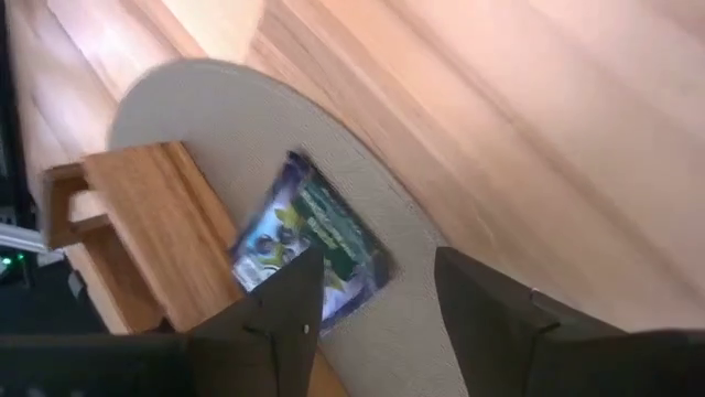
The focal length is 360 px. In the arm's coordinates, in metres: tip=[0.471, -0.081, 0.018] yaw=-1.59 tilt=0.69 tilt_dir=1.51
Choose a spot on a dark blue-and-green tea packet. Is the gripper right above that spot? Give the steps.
Dark blue-and-green tea packet: pixel (314, 238)
Spot straight below the gripper: (418, 239)
Offset right in the picture ≈ -0.042 m
Offset up in the picture ≈ -0.009 m
Picture right, in the arm's axes = (cos(yaw), sin(yaw)) = (cos(-1.59), sin(-1.59)) = (-0.019, -1.000)
Picture up, in the arm's axes = (-sin(yaw), cos(yaw)) = (1.000, -0.019)
Move = offset right × picture right + offset up × picture up = -0.042 × (-0.019, -1.000) + (-0.009) × (1.000, -0.019) = (-0.008, 0.042) m
Target = tip + move = (0.471, -0.081) + (-0.008, 0.042) = (0.463, -0.039) m
Length of the move = √((-0.008)² + 0.042²) = 0.043 m
Lined up (within 0.02 m)? 0.043 ≥ 0.02, so no
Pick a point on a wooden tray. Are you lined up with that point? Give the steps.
Wooden tray: pixel (143, 210)
Spot straight below the gripper: (418, 239)
Offset right in the picture ≈ -0.124 m
Offset up in the picture ≈ -0.007 m (measured in the arm's xy plane; from this camera angle, the point appears above the landing spot)
Picture right, in the arm's axes = (cos(yaw), sin(yaw)) = (cos(-1.59), sin(-1.59)) = (-0.019, -1.000)
Picture up, in the arm's axes = (-sin(yaw), cos(yaw)) = (1.000, -0.019)
Move = offset right × picture right + offset up × picture up = -0.124 × (-0.019, -1.000) + (-0.007) × (1.000, -0.019) = (-0.005, 0.124) m
Target = tip + move = (0.471, -0.081) + (-0.005, 0.124) = (0.466, 0.043) m
Length of the move = √((-0.005)² + 0.124²) = 0.124 m
Lined up (within 0.02 m)? 0.124 ≥ 0.02, so no
